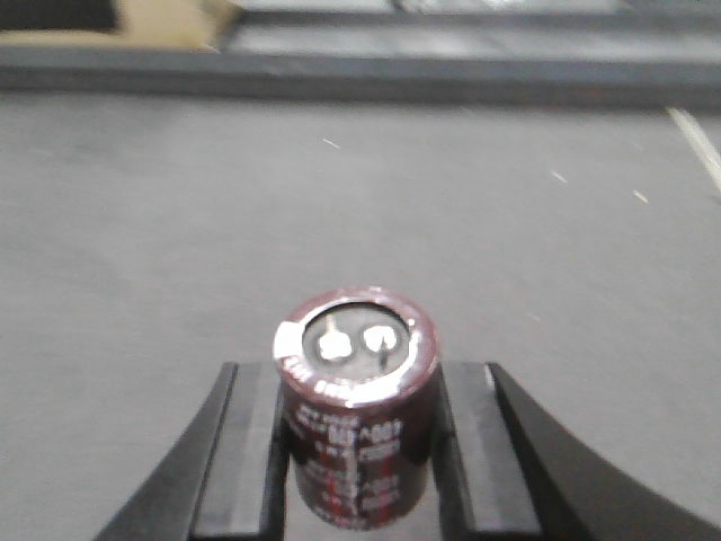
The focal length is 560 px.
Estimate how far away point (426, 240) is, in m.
0.63
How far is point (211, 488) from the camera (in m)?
0.08
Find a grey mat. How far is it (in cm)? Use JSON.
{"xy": [134, 249], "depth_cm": 61.3}
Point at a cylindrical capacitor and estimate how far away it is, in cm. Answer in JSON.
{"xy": [356, 395], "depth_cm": 9.7}
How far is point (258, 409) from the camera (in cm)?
9.9
